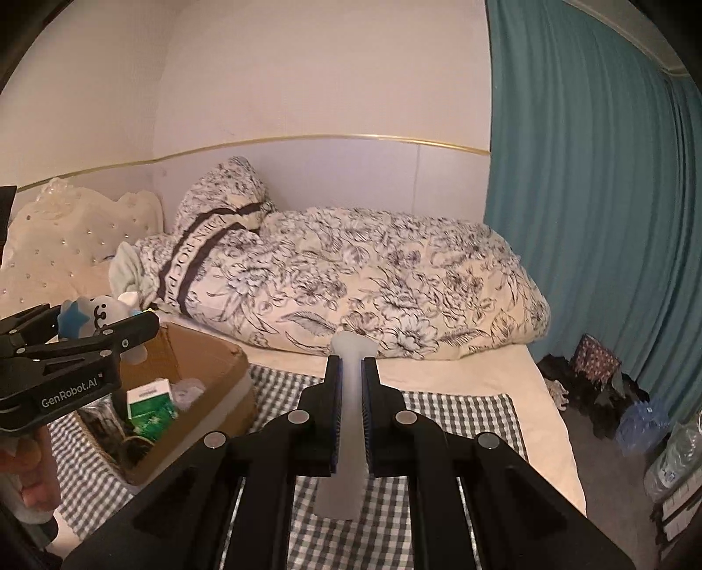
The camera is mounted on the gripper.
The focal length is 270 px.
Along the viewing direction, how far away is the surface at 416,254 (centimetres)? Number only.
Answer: 76.8
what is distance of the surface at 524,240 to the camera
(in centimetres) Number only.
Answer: 113.7
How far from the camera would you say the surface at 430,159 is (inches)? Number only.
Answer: 42.2
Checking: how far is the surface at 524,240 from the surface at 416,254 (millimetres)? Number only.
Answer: 792
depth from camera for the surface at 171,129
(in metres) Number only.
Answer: 1.263
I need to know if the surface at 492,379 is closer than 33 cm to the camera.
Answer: no
